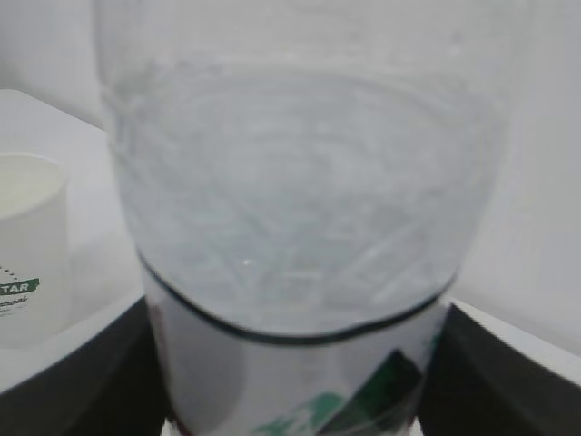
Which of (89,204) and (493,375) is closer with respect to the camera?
(493,375)

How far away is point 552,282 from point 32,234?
37.6 cm

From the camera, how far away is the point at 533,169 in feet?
1.103

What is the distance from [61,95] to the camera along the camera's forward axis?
2.057 feet

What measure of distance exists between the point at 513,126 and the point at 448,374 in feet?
0.971

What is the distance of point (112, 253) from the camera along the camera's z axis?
407 mm

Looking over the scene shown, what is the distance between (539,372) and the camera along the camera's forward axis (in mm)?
73

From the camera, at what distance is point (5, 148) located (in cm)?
54.7

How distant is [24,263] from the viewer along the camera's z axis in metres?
0.271

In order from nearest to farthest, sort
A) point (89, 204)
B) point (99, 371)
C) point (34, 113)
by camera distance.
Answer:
point (99, 371) → point (89, 204) → point (34, 113)

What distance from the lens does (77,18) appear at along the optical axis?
0.536 meters

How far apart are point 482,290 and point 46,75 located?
2.013ft

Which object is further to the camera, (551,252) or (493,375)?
(551,252)

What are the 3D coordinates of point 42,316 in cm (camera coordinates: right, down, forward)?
(-17.0, 7.8, 30.5)

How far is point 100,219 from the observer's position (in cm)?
45.2

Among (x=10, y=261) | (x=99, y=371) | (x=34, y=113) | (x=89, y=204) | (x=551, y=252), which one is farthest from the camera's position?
(x=34, y=113)

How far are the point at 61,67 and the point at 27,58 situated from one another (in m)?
0.080

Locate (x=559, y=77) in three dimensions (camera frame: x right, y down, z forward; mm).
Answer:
(181, -84, 304)

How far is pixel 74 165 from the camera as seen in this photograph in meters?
0.533

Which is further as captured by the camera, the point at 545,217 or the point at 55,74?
the point at 55,74

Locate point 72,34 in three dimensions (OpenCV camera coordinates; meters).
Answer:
(-0.272, -0.206, 0.555)

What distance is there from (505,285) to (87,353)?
0.380 meters
